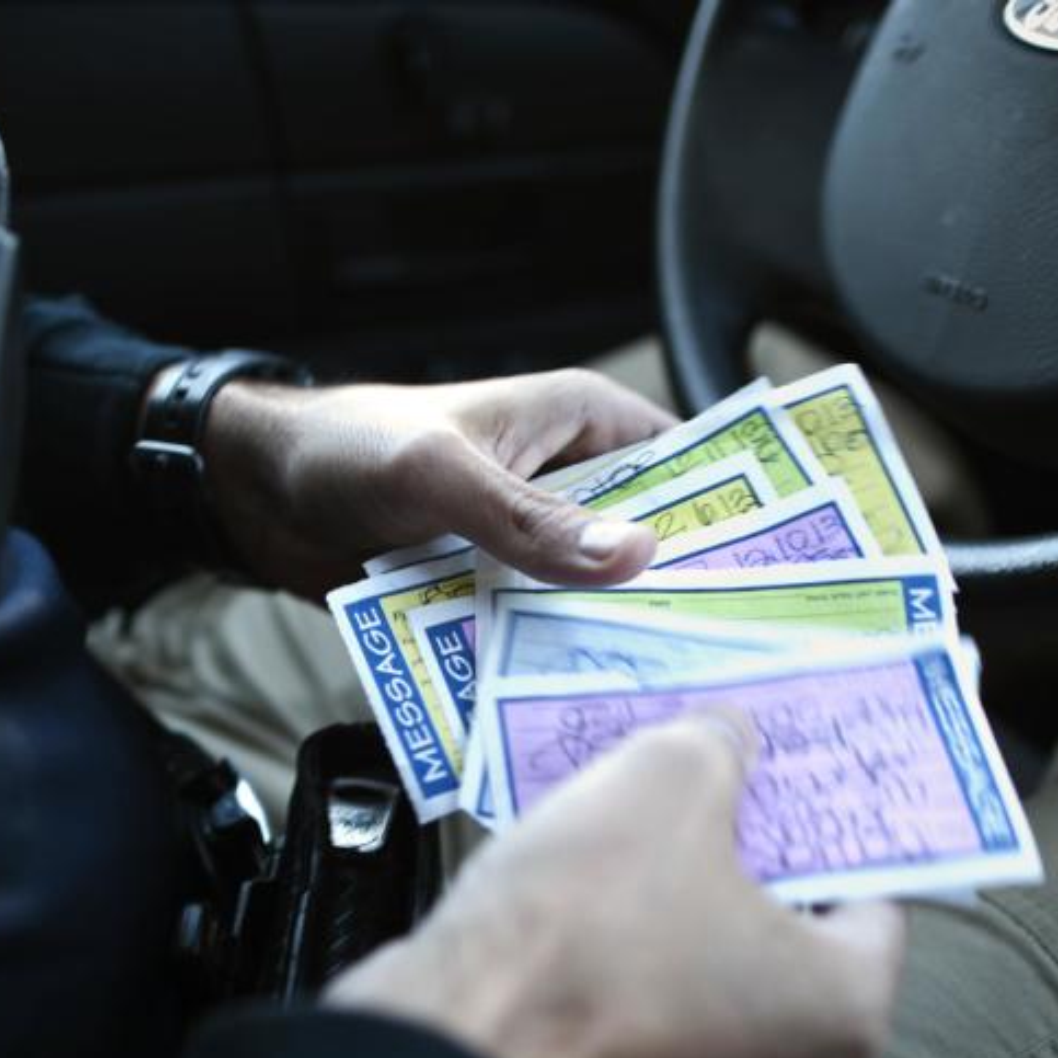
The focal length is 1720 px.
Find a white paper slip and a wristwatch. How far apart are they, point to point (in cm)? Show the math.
White paper slip: pixel (813, 774), depth ≈ 40.1 cm
Wristwatch: pixel (182, 443), depth ≈ 50.3 cm
Gap in the image plane ≈ 19.0 cm
Depth gap = 50.3 - 40.1 = 10.2 cm
Straight-line distance = sqrt(gap in the image plane^2 + depth gap^2) = sqrt(19.0^2 + 10.2^2) = 21.6 cm
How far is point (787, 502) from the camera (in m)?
0.47
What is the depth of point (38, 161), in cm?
71.9
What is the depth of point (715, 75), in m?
0.59
